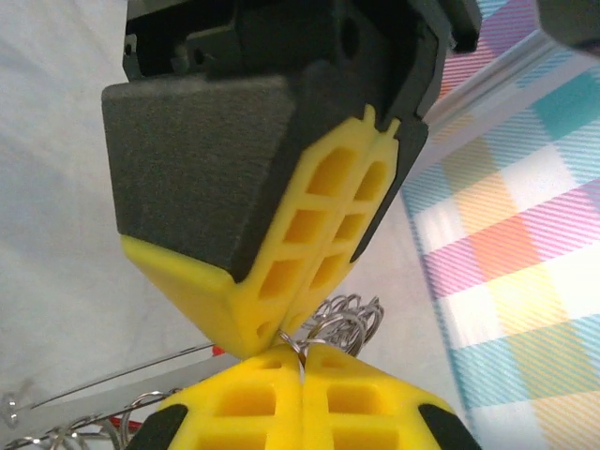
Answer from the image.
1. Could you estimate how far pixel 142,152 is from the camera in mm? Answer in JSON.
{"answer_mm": 73}
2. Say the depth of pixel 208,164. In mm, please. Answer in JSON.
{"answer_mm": 62}
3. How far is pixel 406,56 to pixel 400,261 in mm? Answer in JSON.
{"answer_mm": 556}
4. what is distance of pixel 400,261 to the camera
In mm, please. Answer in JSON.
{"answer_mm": 598}
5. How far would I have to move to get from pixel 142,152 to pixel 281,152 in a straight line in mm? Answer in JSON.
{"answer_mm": 34}
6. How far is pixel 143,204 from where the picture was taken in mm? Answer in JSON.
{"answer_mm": 74}
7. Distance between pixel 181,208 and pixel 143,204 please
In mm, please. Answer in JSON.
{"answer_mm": 12}
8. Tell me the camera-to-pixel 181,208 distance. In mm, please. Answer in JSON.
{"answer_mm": 67}
